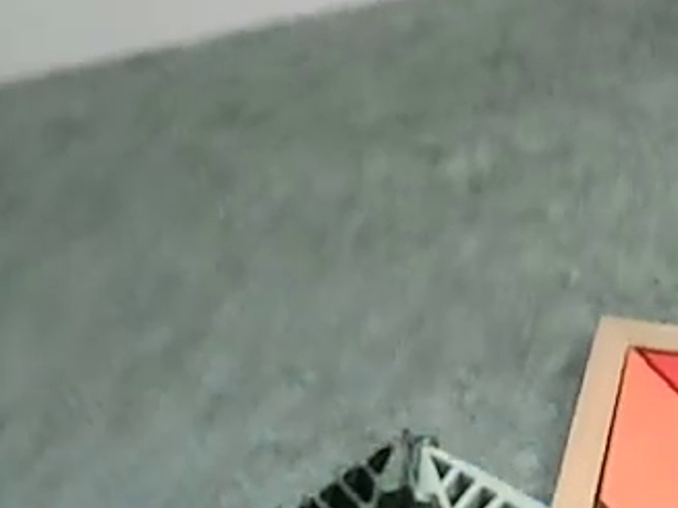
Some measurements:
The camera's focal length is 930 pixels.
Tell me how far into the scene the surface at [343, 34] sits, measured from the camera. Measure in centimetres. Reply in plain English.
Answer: That's 41.4 cm.
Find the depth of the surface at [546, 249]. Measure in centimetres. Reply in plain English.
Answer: It's roughly 29.9 cm from the lens.
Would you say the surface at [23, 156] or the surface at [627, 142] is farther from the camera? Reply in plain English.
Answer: Farther: the surface at [23, 156]
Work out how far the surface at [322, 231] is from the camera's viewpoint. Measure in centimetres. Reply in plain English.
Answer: Its depth is about 32.4 cm.
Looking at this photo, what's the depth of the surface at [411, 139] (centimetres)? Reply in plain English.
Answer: About 35.2 cm from the camera.
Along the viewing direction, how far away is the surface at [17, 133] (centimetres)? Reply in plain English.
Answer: Its depth is about 39.6 cm.
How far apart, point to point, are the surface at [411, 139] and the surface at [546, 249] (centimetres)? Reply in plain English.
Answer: Best guess: 7.8 cm.
